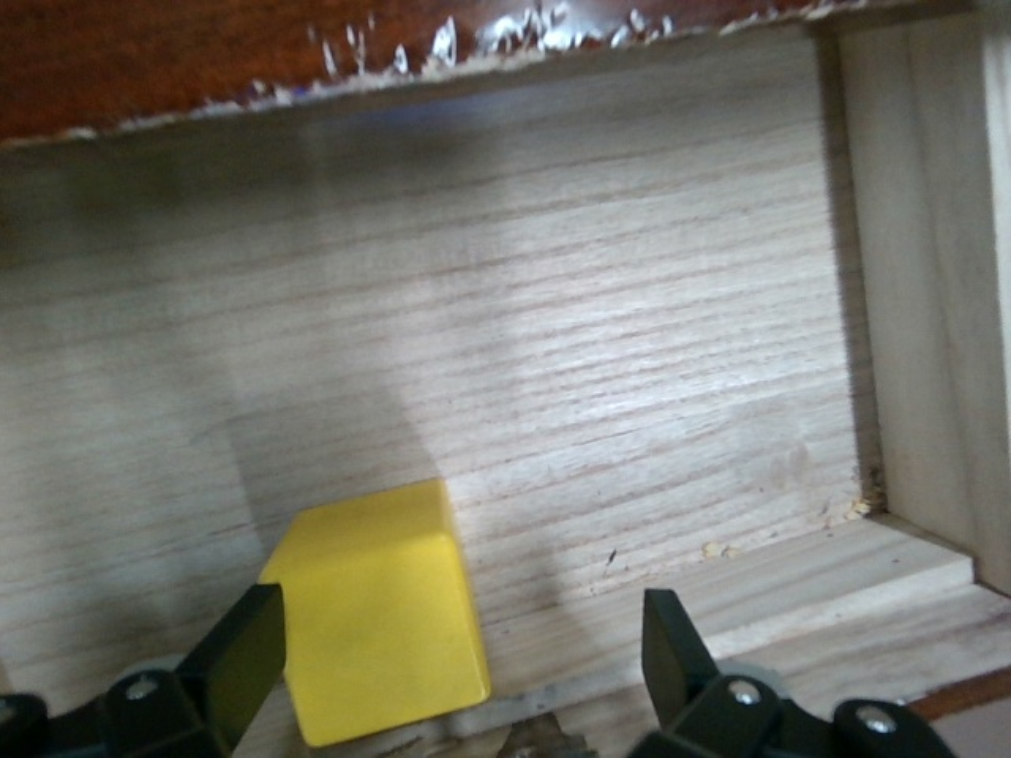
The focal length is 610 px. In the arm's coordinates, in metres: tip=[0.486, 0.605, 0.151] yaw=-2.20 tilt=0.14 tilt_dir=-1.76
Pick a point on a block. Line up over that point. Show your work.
Block: at (370, 572)
Going straight down, the gripper lands at: (469, 603)
Offset right in the image ≈ -0.024 m
Offset up in the image ≈ 0.015 m
Image right, in the arm's axes = (cos(yaw), sin(yaw)) = (cos(-2.20), sin(-2.20)) = (-0.589, -0.808)
Image up, in the arm's axes = (-sin(yaw), cos(yaw)) = (0.808, -0.589)
Move = offset right · image right + offset up · image up = -0.024 · (-0.589, -0.808) + 0.015 · (0.808, -0.589) = (0.026, 0.011) m
Goal = tip + move = (0.486, 0.605) + (0.026, 0.011) = (0.512, 0.616) m
Length of the move = √(0.026² + 0.011²) = 0.028 m
Lined up to begin with (within 0.02 m)? 0.028 ≥ 0.02, so no
